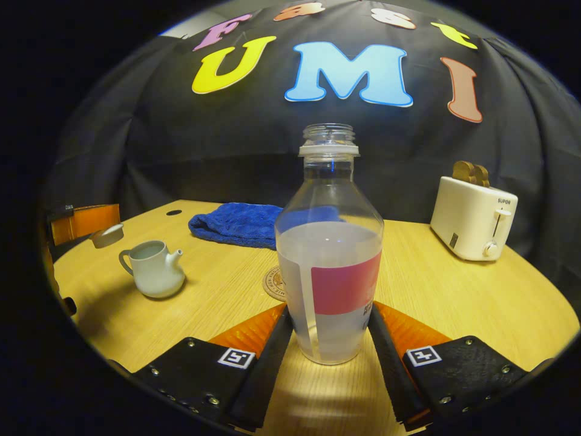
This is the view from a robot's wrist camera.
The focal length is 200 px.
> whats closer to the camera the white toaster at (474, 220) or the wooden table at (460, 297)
Closer: the wooden table
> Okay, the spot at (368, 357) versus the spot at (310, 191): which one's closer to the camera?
The spot at (310, 191) sits closer.
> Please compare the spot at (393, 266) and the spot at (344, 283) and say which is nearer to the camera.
Closer: the spot at (344, 283)
